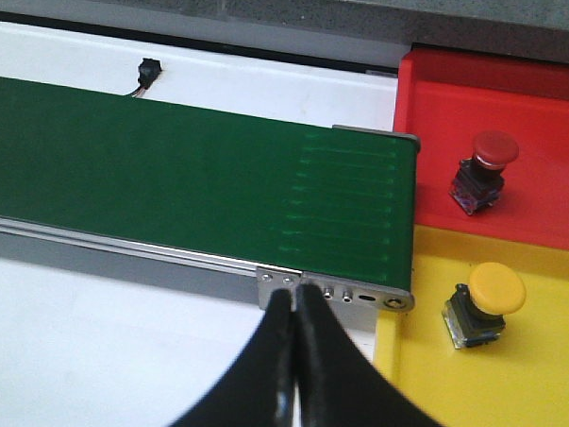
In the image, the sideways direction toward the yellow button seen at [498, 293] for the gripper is right.
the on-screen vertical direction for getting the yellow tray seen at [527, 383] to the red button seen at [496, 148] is up
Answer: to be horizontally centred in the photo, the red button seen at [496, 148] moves left.
